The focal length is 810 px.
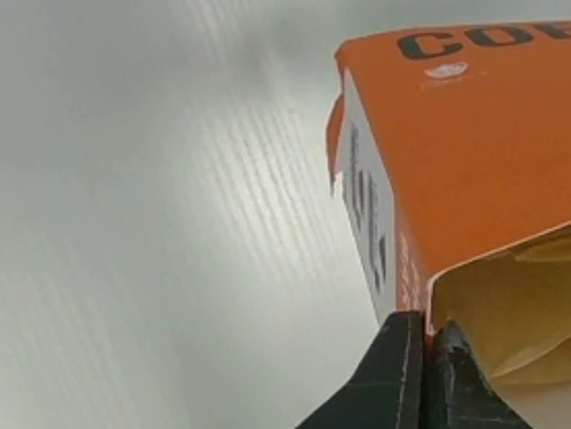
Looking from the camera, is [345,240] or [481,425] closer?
[481,425]

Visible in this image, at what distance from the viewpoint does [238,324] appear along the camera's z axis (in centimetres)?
36.3

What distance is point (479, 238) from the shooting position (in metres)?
0.139

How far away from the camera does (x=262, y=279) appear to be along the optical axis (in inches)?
14.11

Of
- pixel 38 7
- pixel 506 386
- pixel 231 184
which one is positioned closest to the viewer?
pixel 506 386

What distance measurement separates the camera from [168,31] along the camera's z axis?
0.324 m

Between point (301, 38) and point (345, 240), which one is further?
point (345, 240)

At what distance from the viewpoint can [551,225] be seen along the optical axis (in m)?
0.140

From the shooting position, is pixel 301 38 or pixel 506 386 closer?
pixel 506 386

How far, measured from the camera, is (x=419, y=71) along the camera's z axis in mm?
198

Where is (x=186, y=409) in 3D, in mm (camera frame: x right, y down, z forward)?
(-43, 88, 370)

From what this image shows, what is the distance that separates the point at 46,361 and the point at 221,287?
7.8cm

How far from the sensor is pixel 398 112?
0.180 metres

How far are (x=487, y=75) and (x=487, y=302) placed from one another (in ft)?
0.180

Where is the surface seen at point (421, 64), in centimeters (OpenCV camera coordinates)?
(3.4, -3.7, 20.0)

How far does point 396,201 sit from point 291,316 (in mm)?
217

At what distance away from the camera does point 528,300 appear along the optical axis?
0.570ft

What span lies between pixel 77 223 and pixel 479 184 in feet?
0.730

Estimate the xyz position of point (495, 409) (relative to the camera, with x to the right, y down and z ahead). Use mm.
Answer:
(26, 24, 96)

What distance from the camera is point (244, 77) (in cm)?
33.3

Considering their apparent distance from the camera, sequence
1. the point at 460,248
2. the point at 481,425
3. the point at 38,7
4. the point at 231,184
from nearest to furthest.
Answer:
the point at 481,425
the point at 460,248
the point at 38,7
the point at 231,184

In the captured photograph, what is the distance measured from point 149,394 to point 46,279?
68mm

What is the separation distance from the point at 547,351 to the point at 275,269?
198 millimetres
